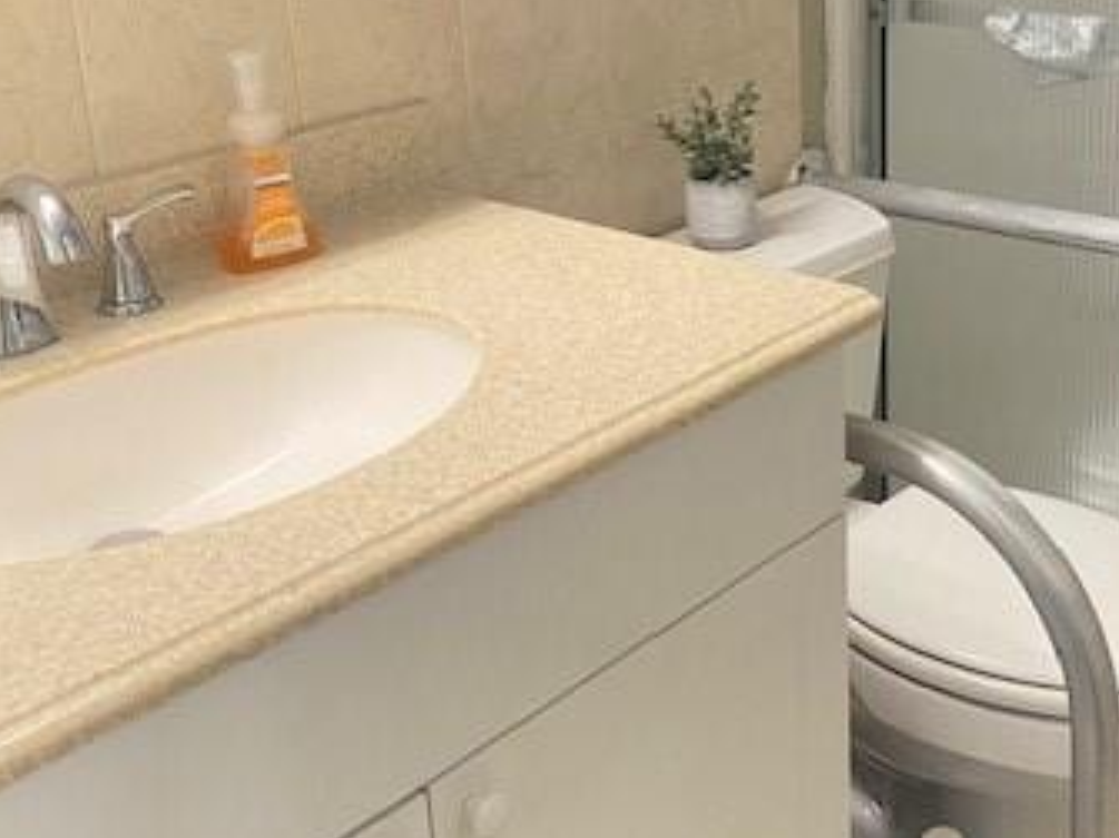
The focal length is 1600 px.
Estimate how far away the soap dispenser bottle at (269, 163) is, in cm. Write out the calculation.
Opposite edges: (232, 55), (290, 265)
Physical size ≈ 18.0 cm
Size in the image = sqrt((290 - 232)^2 + (265 - 55)^2) = 218 px
Distance from the camera = focal length * physical size / size in the image = 1600 * 18.0 / 218 = 132.1 cm
